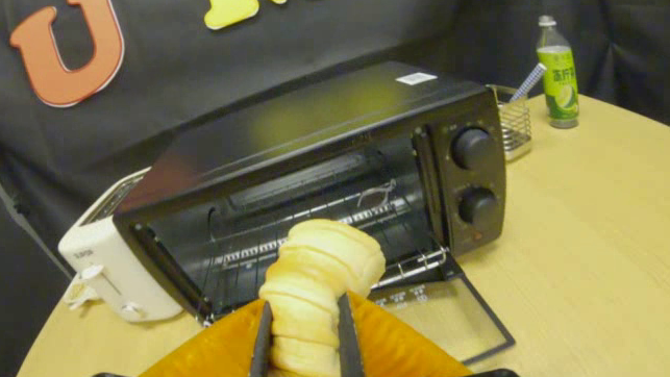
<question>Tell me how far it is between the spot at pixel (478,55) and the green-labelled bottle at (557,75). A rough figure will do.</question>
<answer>29cm</answer>
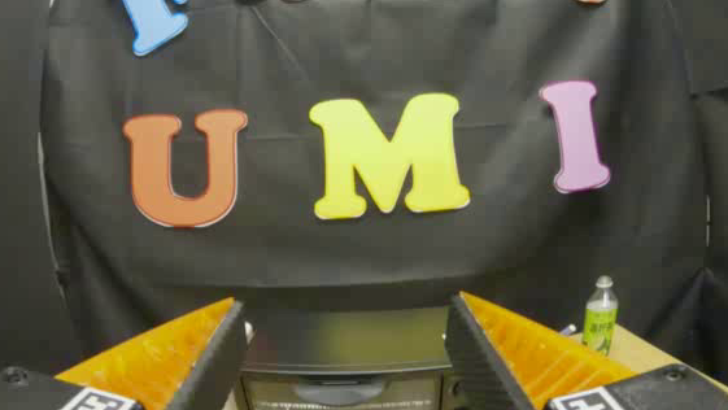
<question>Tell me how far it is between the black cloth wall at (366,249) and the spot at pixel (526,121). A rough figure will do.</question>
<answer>52cm</answer>
